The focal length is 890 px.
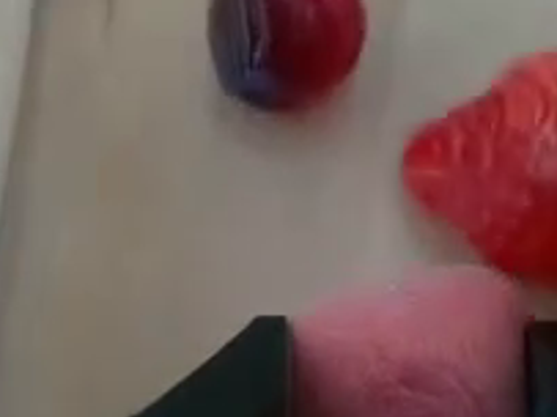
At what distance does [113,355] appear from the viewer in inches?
4.82

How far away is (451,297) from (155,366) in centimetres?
4.3

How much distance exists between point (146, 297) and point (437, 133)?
0.150ft

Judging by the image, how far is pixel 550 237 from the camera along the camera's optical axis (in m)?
0.108

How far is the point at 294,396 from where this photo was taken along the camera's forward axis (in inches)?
3.92

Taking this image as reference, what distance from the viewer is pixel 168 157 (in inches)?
5.13

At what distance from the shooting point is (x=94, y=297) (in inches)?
4.91

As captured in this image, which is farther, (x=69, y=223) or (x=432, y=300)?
(x=69, y=223)

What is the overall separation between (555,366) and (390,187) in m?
0.044

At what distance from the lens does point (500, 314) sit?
0.103m

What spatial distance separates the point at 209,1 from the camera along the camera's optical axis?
0.125 meters

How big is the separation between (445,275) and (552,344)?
0.054 ft

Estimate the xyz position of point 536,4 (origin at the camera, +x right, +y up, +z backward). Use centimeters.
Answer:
(4.1, 3.2, -13.7)

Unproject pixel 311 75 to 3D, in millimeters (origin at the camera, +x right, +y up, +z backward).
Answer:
(5, 18, -119)

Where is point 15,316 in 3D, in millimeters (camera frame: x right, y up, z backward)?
(-36, -15, -124)

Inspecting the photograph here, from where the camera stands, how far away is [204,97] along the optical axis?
133mm

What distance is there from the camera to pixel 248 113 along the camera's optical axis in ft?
0.434

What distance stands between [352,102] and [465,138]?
0.025m
